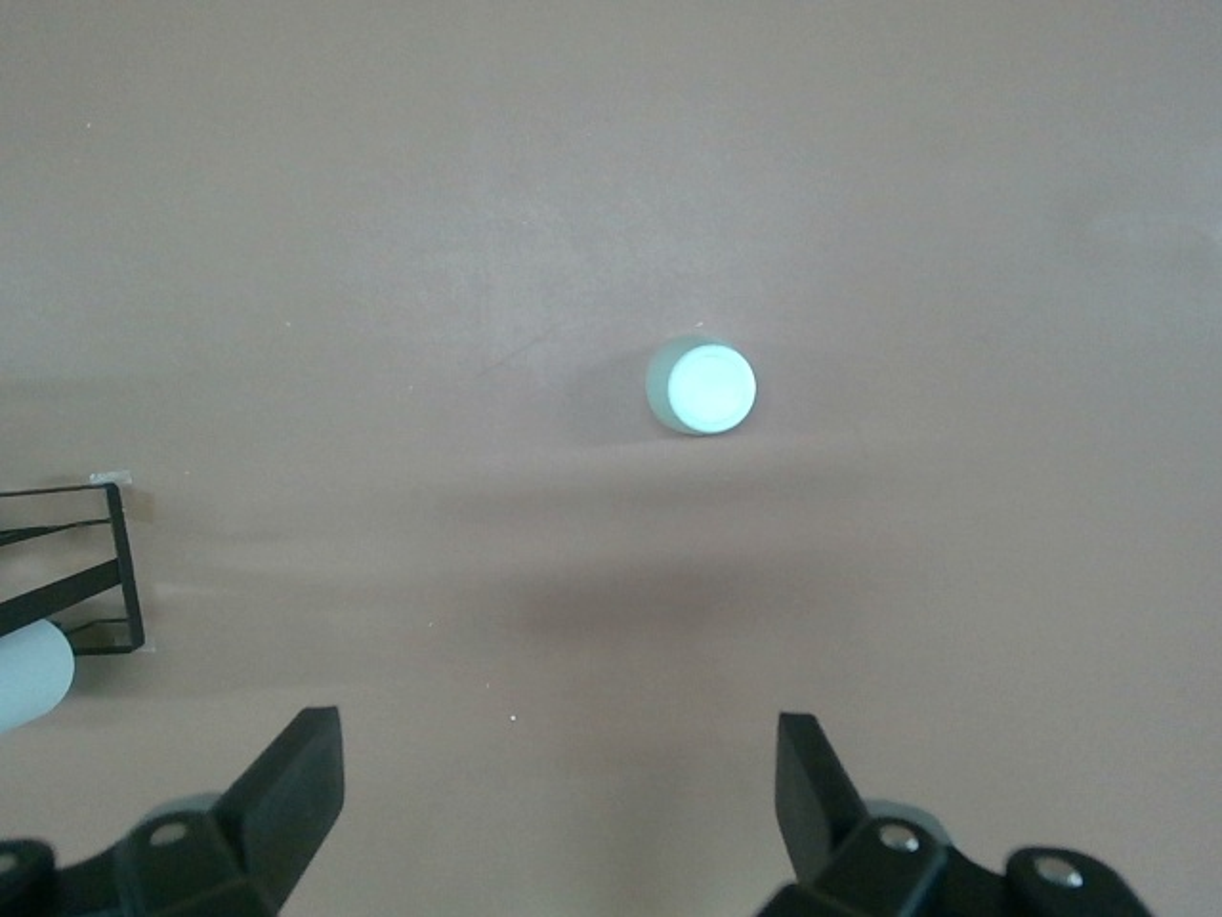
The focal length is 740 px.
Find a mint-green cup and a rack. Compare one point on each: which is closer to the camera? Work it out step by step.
Mint-green cup: at (705, 386), depth ≈ 47.4 cm
Rack: at (115, 574), depth ≈ 54.7 cm
Compare the depths: 47.4 < 54.7
Closer: mint-green cup
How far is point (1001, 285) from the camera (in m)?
0.549
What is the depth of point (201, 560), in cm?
56.7
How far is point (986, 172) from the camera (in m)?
0.537
